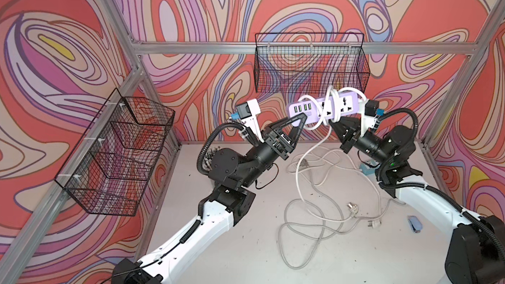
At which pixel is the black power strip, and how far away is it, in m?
(320, 205), 1.012 m
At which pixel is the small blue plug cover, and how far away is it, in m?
(414, 224), 0.934 m
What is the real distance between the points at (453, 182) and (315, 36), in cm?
79.3
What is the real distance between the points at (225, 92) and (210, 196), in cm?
63.6
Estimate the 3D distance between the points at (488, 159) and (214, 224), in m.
0.901
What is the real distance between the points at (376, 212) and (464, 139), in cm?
44.0
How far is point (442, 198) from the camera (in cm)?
54.3
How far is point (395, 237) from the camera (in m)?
0.925
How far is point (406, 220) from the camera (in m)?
0.963
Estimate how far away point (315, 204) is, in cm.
101.1
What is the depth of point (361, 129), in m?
0.659
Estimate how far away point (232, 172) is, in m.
0.492
